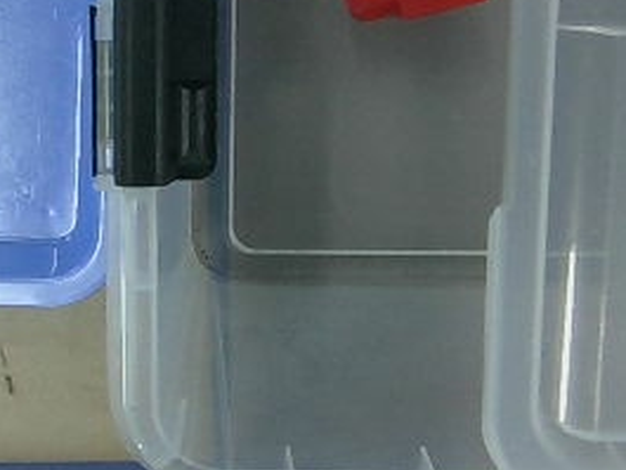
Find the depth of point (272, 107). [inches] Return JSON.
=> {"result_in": 19.8}
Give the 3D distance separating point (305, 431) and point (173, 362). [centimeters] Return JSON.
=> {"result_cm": 5.6}
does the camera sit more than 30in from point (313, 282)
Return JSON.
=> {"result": false}
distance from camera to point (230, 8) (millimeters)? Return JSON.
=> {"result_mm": 489}
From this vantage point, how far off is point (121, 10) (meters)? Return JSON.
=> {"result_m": 0.319}
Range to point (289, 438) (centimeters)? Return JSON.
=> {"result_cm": 38.4}
